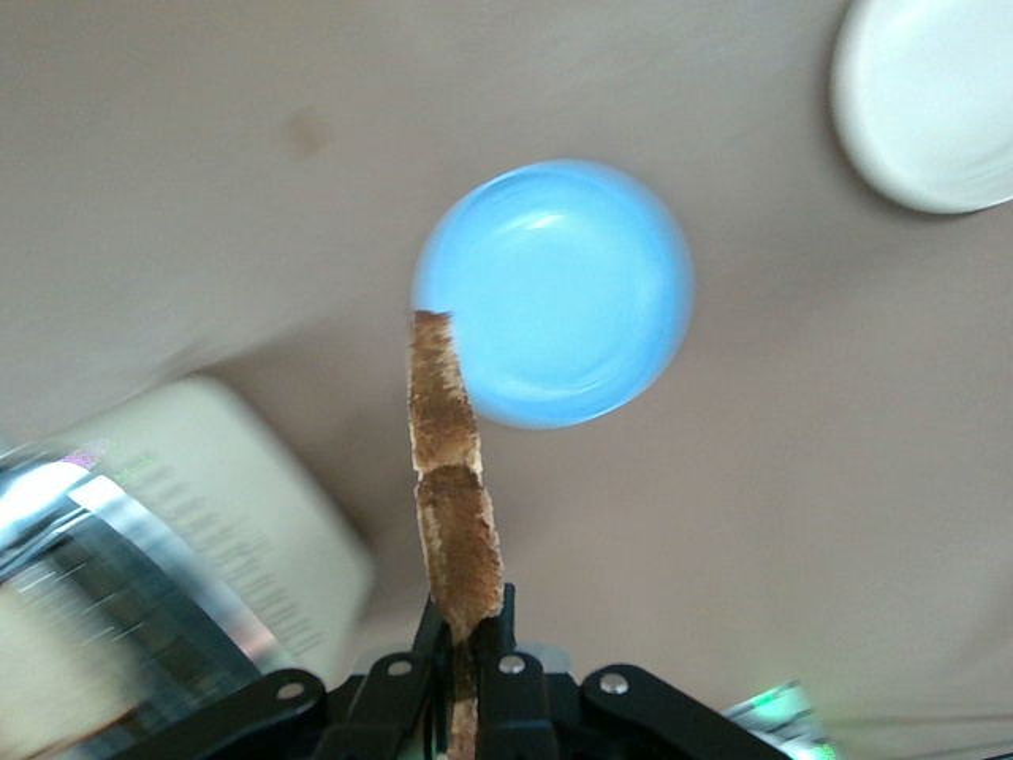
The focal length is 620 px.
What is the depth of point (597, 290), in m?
0.48
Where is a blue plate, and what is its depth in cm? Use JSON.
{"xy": [553, 292], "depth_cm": 48.1}
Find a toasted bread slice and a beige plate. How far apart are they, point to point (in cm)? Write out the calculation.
Toasted bread slice: pixel (450, 477), depth ≈ 14.0 cm
Beige plate: pixel (934, 95), depth ≈ 43.8 cm
Offset in the image plane ≈ 39.3 cm
Depth offset = 43.8 − 14.0 = 29.8 cm
Straight-line distance = √(offset in the image plane² + depth offset²) = √(39.3² + 29.8²) = 49.3 cm
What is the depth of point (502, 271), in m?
0.48
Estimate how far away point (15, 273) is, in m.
0.48
